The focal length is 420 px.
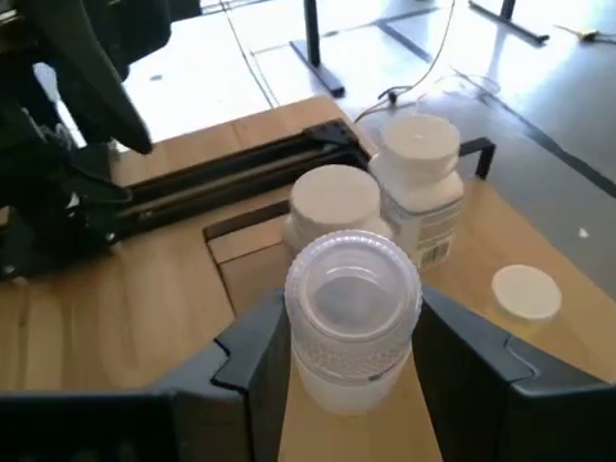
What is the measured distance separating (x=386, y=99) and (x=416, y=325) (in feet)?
7.54

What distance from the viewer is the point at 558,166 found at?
178.4cm

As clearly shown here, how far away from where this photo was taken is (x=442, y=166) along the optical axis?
203 mm

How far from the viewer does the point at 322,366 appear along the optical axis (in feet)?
0.31

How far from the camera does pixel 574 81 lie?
2233 millimetres

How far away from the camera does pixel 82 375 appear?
1.255ft

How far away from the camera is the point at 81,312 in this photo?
0.43 m

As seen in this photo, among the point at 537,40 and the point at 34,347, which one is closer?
the point at 34,347

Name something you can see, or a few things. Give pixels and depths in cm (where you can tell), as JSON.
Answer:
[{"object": "clear-capped white bottle", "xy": [352, 321]}, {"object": "shelf", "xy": [466, 276], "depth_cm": 24.7}]

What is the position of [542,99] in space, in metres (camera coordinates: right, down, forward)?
(1.225, -0.688, 2.142)

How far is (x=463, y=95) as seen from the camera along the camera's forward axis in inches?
87.24

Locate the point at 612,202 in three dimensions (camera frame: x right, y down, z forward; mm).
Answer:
(1209, -115, 1618)

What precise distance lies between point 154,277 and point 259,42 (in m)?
2.69

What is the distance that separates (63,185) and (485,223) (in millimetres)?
435

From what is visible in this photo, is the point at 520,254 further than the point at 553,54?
No

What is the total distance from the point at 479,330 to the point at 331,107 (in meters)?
0.61

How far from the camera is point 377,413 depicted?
0.650 ft

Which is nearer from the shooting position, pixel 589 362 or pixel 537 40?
pixel 589 362
